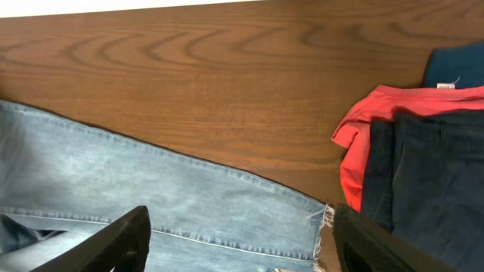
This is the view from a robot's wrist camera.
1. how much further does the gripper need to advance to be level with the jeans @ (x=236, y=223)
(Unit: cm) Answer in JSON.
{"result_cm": 27.2}
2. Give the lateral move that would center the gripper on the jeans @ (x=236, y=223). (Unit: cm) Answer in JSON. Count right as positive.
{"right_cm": -0.8}
